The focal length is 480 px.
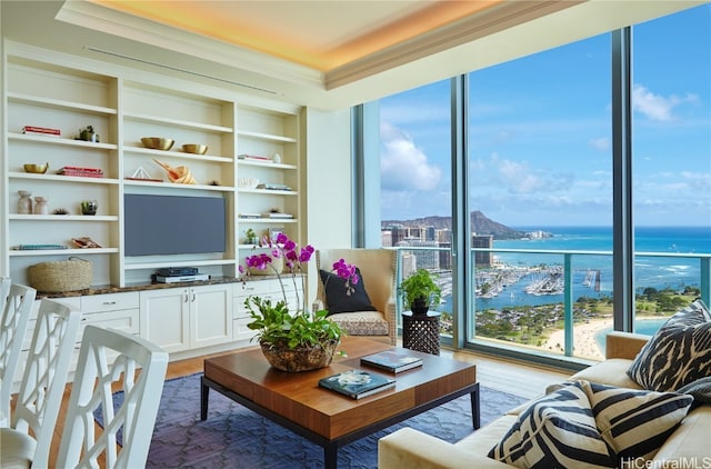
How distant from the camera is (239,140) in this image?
5.29 m

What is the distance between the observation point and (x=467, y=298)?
4691mm

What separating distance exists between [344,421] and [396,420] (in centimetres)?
32

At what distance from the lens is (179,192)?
4773 mm

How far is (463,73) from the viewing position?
14.6ft

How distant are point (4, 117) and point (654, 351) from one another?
4318 mm

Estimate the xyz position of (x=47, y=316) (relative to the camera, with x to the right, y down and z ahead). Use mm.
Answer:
(-1021, 271, 1594)

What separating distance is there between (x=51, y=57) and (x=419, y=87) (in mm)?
3266

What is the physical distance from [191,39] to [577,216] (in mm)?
3503

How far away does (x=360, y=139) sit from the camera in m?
5.86

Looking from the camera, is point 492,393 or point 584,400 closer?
point 584,400

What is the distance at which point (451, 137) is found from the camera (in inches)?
187

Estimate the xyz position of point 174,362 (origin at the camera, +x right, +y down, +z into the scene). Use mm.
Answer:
(-1649, 1172, 4395)

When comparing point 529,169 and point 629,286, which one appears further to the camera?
point 529,169

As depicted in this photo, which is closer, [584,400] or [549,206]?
[584,400]

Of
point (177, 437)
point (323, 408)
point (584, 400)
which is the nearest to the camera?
point (584, 400)

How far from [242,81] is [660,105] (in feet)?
11.6

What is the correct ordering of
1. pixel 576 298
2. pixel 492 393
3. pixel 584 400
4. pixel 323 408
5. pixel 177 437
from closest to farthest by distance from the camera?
pixel 584 400
pixel 323 408
pixel 177 437
pixel 492 393
pixel 576 298

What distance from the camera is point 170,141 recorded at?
14.9ft

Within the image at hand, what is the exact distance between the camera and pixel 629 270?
370 centimetres

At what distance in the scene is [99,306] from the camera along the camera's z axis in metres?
3.88

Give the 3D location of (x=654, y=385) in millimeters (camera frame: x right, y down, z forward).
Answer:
(1237, 622, 1988)

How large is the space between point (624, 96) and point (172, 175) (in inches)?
155
